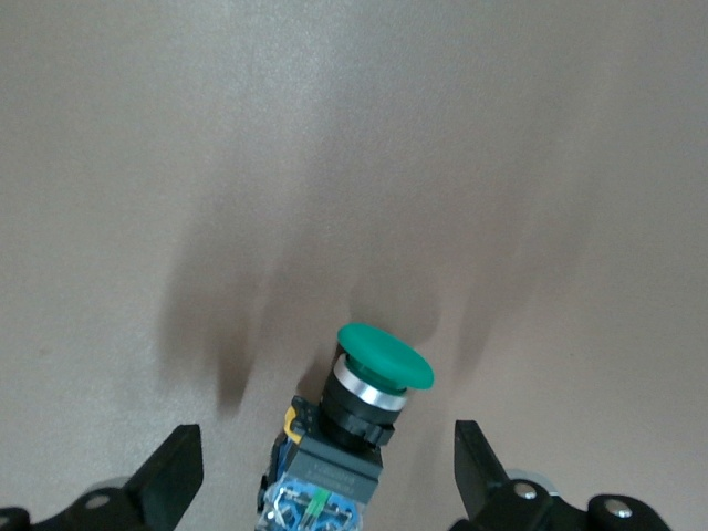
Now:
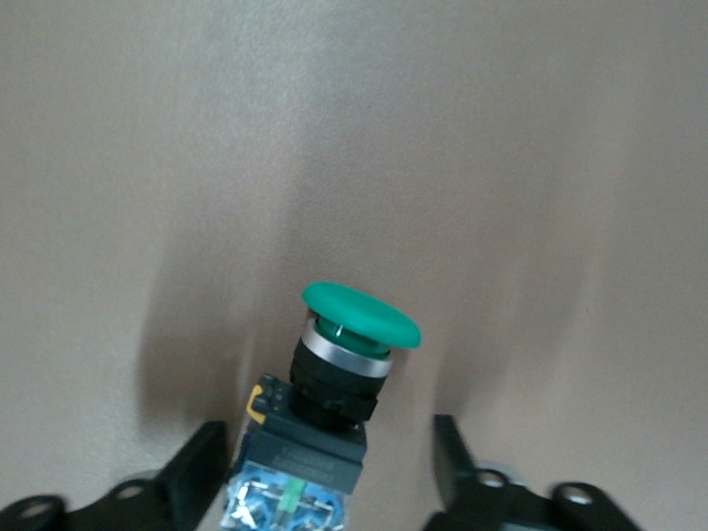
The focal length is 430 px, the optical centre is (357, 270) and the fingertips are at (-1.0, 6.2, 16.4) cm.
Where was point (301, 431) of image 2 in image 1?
[329, 451]
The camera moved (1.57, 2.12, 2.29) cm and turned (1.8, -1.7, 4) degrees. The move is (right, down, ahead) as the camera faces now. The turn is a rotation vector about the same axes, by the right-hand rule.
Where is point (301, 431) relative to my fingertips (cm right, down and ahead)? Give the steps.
In image 1: (329, 451)
Lens distortion: small
Without the rotation = (329, 451) rotated by (-1.8, 1.7, -4) degrees = (355, 468)
Disparity in x = 355 - 301 = 54 px
Pixels from centre = 355 - 357 = -2 px
Depth = (focal length * move right - pixels from centre * move ahead) / disparity = (430 * 1.57 - (-2) * 2.29) / 54 = (675.1 - (-4.58)) / 54 = 679.68 / 54 = 12.6 cm
Right of the camera = (x - centre x) * depth / focal length = (301 - 357) * 12.6 / 430 = -1.6 cm
Down from the camera = (y - centre y) * depth / focal length = (431 - 270) * 12.6 / 430 = 4.7 cm
Offset = (right, down, depth) - fingertips = (-1.6, 4.7, 12.6) - (-1.0, 6.2, 16.4) = (-0.6, -1.5, -3.8) cm
Between the fingers? maybe
